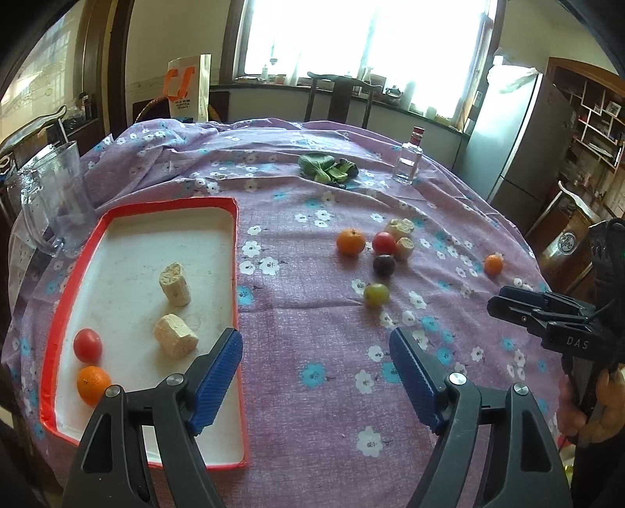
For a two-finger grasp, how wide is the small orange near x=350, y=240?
Maybe 37 mm.
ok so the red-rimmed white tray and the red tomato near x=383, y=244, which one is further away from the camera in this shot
That's the red tomato.
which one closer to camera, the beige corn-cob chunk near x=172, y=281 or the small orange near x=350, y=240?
The beige corn-cob chunk is in front.
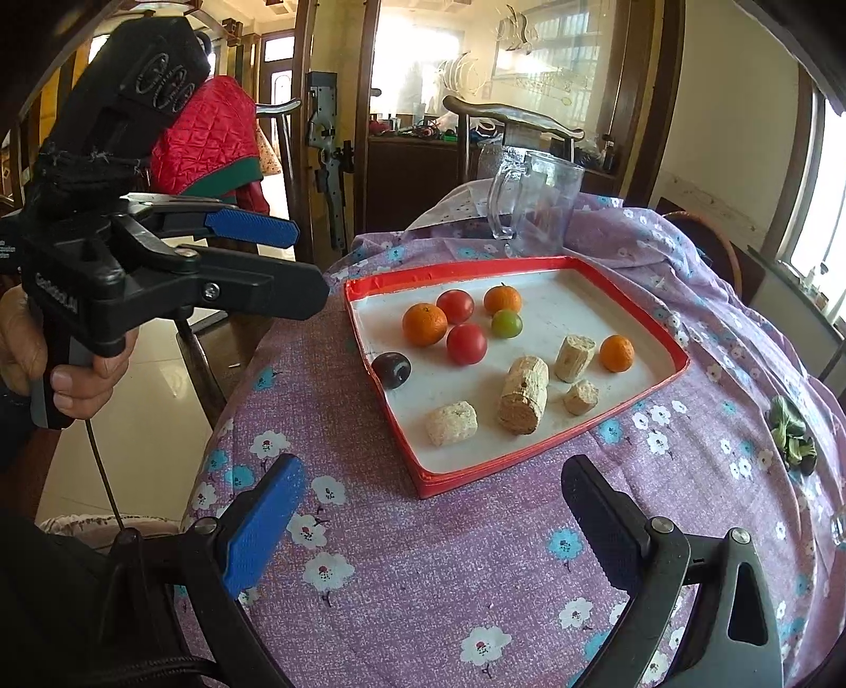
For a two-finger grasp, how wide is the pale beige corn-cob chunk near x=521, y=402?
Maybe 30 mm.
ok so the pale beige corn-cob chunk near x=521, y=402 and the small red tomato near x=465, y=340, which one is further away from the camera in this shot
That's the small red tomato.
